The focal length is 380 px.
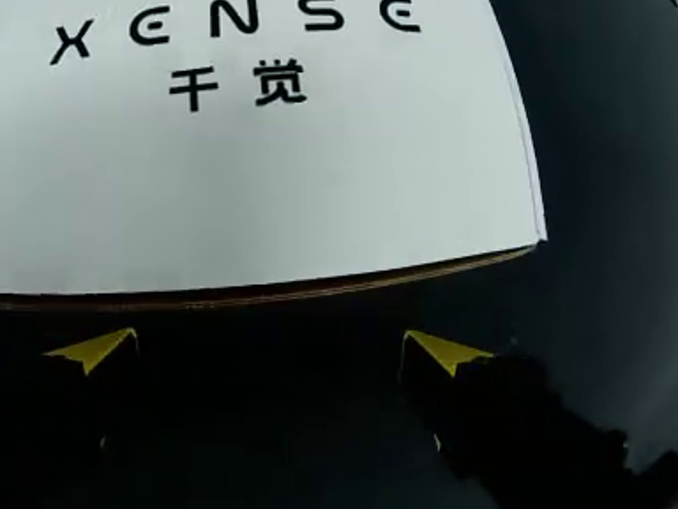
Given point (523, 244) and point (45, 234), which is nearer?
point (45, 234)

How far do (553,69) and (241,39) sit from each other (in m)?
0.177

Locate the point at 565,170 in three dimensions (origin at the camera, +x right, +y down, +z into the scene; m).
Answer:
(0.121, -0.038, 0.167)

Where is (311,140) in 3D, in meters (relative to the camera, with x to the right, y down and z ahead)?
(-0.007, -0.030, 0.094)

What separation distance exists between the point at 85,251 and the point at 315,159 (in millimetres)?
66

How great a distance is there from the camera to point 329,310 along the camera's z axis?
0.138m

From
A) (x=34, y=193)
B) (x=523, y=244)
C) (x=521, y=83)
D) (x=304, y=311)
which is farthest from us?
(x=521, y=83)

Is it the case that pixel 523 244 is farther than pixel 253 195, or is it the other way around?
pixel 523 244

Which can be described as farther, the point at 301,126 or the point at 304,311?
the point at 304,311

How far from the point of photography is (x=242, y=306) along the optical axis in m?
0.131

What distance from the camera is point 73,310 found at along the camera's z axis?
115 mm

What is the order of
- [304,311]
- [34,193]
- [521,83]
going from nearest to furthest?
[34,193], [304,311], [521,83]

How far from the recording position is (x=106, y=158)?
82 mm

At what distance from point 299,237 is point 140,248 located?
4.1 cm

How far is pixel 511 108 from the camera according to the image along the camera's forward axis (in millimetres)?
111

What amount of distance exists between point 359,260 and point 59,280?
81 mm

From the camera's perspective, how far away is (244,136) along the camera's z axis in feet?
0.295

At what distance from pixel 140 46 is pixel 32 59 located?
0.129ft

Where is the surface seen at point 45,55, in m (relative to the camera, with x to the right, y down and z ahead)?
(-0.088, -0.060, 0.075)

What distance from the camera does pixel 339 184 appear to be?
96 millimetres

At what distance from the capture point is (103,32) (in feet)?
0.262

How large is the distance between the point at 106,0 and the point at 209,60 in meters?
0.045

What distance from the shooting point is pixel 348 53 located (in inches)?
3.81
